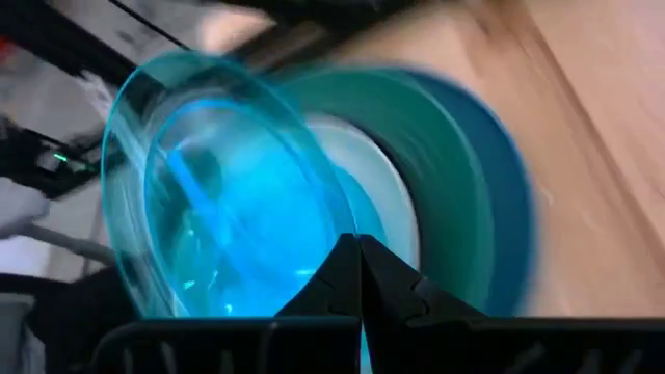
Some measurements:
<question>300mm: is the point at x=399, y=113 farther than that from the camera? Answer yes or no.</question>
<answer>no</answer>
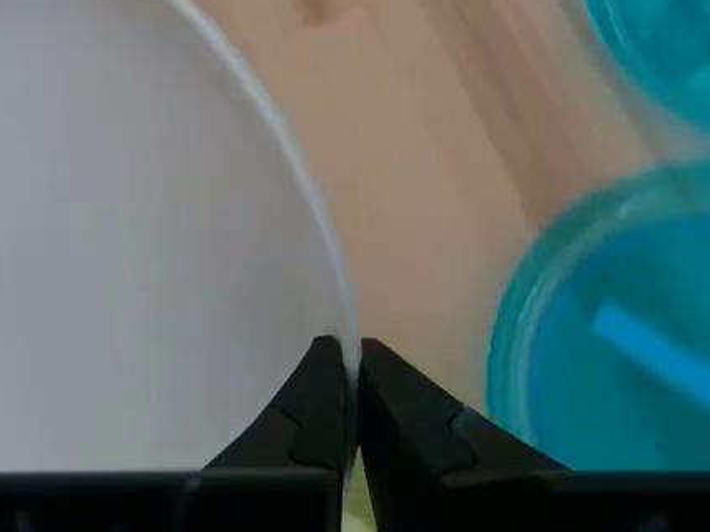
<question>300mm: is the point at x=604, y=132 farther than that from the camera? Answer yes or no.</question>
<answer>no</answer>
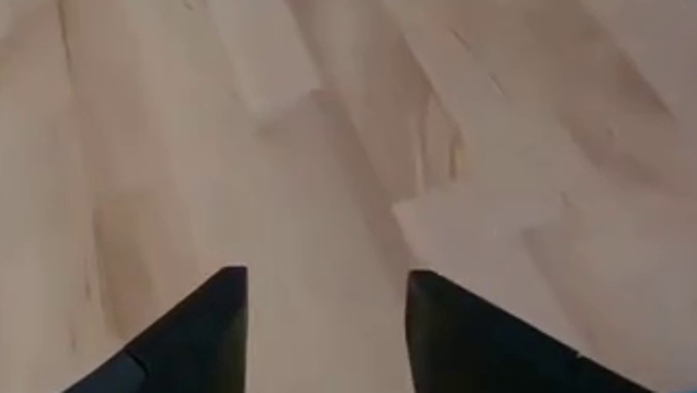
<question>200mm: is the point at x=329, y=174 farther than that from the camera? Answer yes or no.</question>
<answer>yes</answer>
